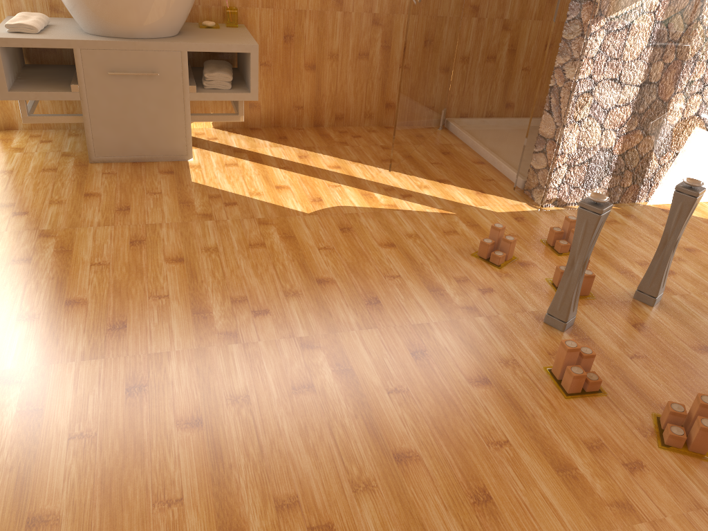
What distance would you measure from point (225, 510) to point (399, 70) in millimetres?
2924

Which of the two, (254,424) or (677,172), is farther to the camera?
(677,172)

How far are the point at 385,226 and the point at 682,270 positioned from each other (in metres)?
1.24

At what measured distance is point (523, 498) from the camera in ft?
4.81

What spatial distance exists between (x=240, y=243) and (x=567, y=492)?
1.47 meters

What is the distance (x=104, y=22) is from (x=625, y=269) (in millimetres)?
2456

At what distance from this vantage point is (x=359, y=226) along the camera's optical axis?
8.59 feet

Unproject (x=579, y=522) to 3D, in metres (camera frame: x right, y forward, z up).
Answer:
(0.52, 1.42, -0.60)

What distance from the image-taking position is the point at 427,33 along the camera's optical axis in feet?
10.0

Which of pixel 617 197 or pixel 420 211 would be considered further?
pixel 617 197

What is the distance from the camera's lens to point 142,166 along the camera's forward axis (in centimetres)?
296

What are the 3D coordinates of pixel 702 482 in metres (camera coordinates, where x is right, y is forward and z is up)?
(0.89, 1.56, -0.55)

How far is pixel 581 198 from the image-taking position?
295cm

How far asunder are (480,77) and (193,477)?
10.4 feet

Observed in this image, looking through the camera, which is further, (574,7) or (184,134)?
(184,134)

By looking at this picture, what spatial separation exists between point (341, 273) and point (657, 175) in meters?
1.77

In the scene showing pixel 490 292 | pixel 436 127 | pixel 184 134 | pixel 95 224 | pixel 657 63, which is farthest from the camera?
pixel 436 127

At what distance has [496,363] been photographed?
74.8 inches

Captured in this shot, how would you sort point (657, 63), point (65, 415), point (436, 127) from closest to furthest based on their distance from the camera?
point (65, 415) < point (657, 63) < point (436, 127)

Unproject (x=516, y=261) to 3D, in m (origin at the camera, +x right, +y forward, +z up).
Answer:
(0.65, 2.47, 0.02)

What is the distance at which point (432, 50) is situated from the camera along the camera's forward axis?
10.5ft

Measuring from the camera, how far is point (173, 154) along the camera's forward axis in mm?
3041

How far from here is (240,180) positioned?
2.93m
